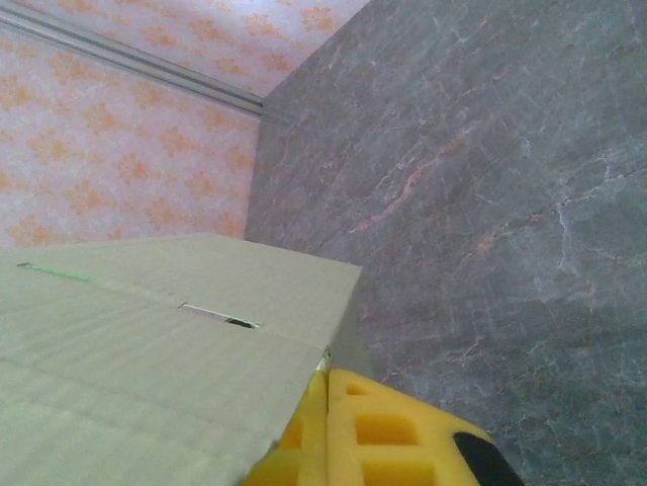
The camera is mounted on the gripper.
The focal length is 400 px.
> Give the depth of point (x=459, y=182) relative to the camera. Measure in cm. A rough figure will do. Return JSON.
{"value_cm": 34}
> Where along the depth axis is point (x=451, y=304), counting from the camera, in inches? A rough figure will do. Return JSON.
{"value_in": 13}
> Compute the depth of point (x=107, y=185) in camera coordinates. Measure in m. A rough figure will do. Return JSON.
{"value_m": 0.68}
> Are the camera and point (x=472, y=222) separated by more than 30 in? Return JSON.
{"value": false}
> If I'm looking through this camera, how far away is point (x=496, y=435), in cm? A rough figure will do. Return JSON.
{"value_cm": 28}
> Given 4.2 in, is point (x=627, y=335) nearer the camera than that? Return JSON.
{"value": false}
